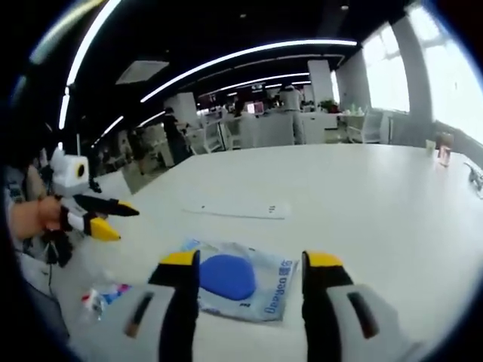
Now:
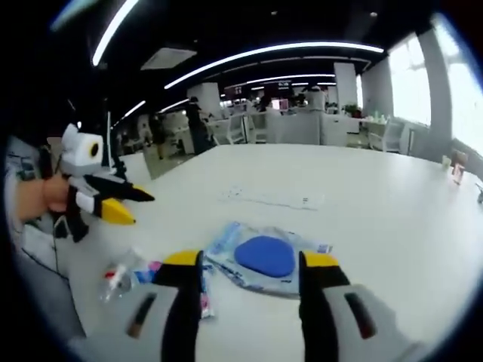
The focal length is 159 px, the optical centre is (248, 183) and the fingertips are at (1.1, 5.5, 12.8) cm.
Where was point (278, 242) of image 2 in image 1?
[237, 261]
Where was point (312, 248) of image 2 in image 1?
[273, 266]
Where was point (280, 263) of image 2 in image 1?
[239, 284]
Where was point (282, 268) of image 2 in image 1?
[241, 290]
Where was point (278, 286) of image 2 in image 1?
[237, 310]
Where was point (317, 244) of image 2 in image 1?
[279, 261]
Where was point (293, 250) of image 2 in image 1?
[252, 268]
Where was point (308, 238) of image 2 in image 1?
[269, 255]
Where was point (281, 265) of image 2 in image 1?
[240, 286]
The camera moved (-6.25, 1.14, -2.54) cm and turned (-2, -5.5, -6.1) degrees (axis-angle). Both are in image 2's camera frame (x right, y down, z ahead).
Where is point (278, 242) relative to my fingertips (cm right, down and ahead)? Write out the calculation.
In image 1: (237, 261)
Lens distortion: too large to triangulate
Depth by eye ≈ 26.9 cm
Right of the camera ≈ 5.5 cm
Down from the camera ≈ 10.7 cm
From the fingertips = (right, down, depth) - fingertips = (5.5, 10.7, 26.9) - (1.1, 5.5, 12.8) = (4.4, 5.2, 14.1) cm
Would the fingertips close on that exact spot? no
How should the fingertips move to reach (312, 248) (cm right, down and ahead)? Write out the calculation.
In image 1: (273, 266)
Lens distortion: too large to triangulate
Depth by eye ≈ 23.8 cm
Right of the camera ≈ 10.8 cm
Down from the camera ≈ 11.1 cm
From the fingertips = (right, down, depth) - fingertips = (10.8, 11.1, 23.8) - (1.1, 5.5, 12.8) = (9.7, 5.6, 11.0) cm
Would the fingertips close on that exact spot? no
